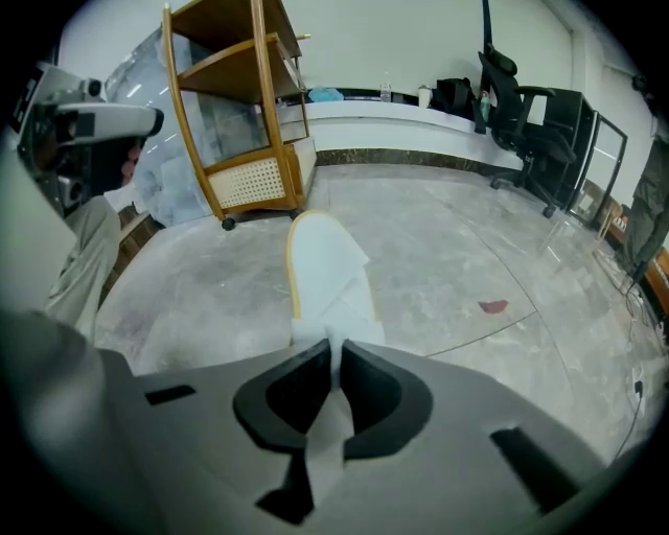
### Find which of pixel (410,255) and the slipper at pixel (324,268) lies farther from the camera.
[a] the slipper at pixel (324,268)
[b] pixel (410,255)
b

### What's the depth of pixel (400,122) in this frame?
[a] 99 inches
[b] 30 inches
[c] 54 inches
b

### How far away does pixel (445,182) sit from the point where this was shot?
[a] 13 inches
[b] 27 inches
b

### Between pixel (200,214) and the floor at pixel (461,252), which is at greater depth?
[a] the floor at pixel (461,252)
[b] pixel (200,214)
b

### Which is closest to the camera between pixel (236,223) and pixel (363,245)?
[a] pixel (236,223)
[b] pixel (363,245)
b

